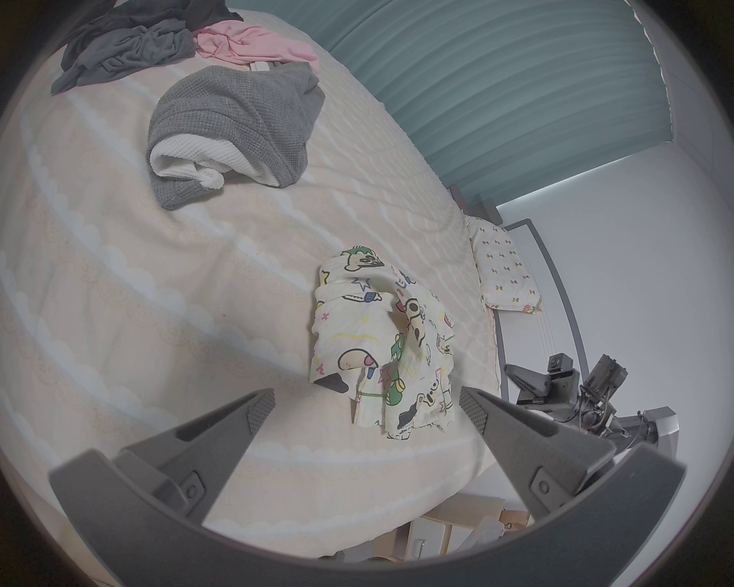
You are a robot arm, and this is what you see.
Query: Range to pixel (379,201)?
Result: 36.8 centimetres
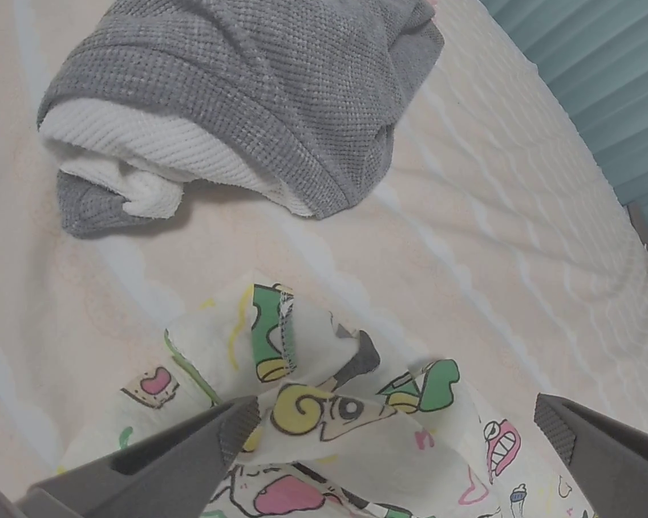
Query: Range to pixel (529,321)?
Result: 22.9 centimetres
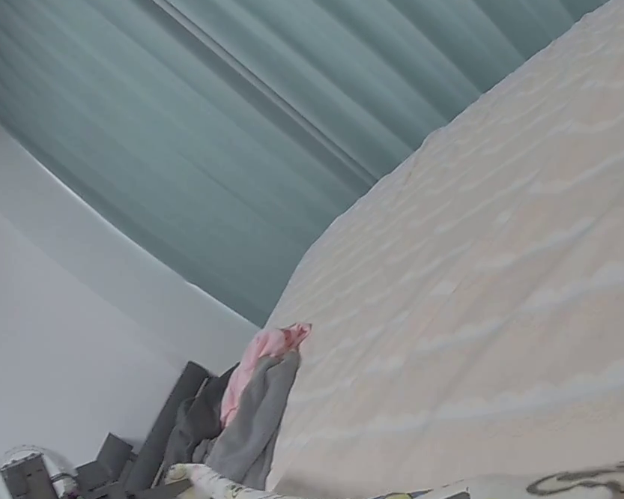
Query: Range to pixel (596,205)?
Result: 25.7 centimetres
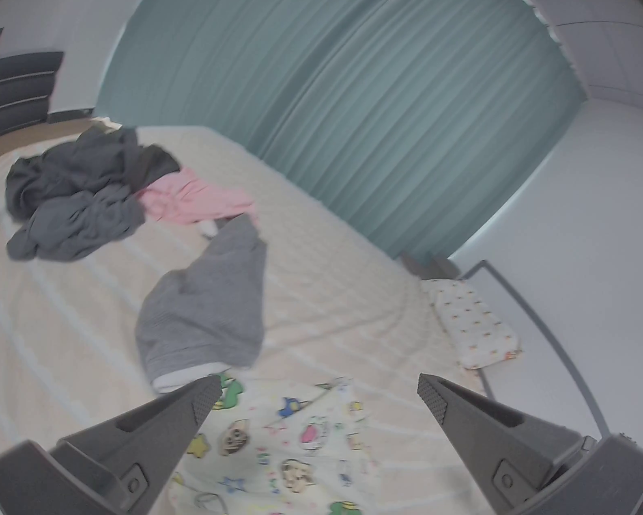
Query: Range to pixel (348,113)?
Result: 119.1 centimetres
